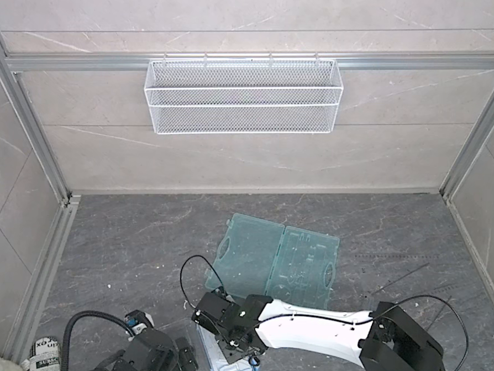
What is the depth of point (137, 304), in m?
0.99
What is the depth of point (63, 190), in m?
1.24
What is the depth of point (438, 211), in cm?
119.6
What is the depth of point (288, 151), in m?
1.16
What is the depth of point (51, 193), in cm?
122.8
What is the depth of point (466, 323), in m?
0.96
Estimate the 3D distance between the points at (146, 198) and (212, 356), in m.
0.55
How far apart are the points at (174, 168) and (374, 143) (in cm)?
58.2
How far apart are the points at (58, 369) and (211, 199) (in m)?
0.61
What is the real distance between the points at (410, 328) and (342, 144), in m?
0.72
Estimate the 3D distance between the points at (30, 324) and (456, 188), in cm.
125.9
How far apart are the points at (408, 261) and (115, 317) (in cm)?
76.5
